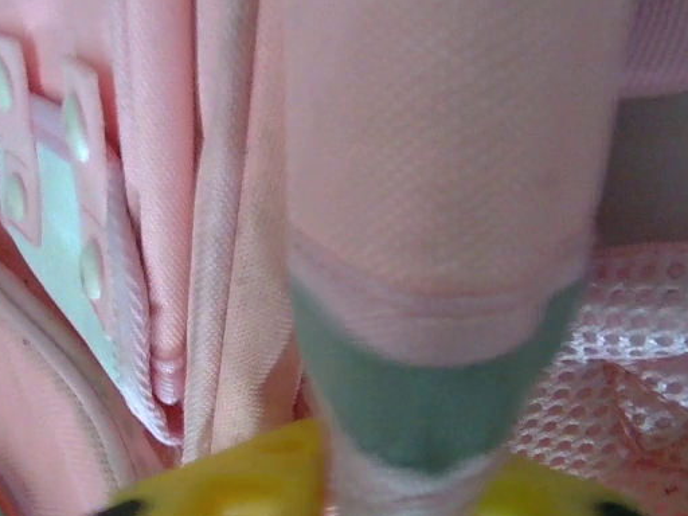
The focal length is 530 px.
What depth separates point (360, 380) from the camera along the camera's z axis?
0.201 ft

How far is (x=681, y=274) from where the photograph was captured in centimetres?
7.9

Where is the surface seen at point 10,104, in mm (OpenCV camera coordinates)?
(-88, -41, 142)

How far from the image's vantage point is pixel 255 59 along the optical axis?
0.08 meters

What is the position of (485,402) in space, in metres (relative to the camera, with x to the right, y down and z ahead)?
(0.016, 0.016, 0.060)

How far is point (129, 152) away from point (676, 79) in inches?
3.66

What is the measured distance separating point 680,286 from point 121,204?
0.342ft

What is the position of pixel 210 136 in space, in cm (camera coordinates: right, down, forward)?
(-2.2, -2.0, 8.9)

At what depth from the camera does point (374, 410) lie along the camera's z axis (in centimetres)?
6.1

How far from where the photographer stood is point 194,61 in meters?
0.09

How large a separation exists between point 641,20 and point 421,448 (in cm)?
6.4

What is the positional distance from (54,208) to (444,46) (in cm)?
12.1

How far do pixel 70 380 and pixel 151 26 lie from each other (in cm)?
11.3

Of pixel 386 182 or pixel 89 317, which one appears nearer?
pixel 386 182

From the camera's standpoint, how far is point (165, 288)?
10.9cm

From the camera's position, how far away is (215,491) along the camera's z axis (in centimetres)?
7.2

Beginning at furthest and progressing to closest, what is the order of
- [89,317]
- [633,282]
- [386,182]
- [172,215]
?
1. [89,317]
2. [172,215]
3. [633,282]
4. [386,182]

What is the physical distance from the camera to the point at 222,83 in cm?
8.4

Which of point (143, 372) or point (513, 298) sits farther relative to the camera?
point (143, 372)

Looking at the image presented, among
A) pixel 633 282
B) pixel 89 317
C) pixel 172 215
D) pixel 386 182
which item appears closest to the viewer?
pixel 386 182

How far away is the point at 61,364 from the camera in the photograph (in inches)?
6.35

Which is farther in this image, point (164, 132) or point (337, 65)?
point (164, 132)

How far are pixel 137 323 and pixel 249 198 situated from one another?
4.5cm
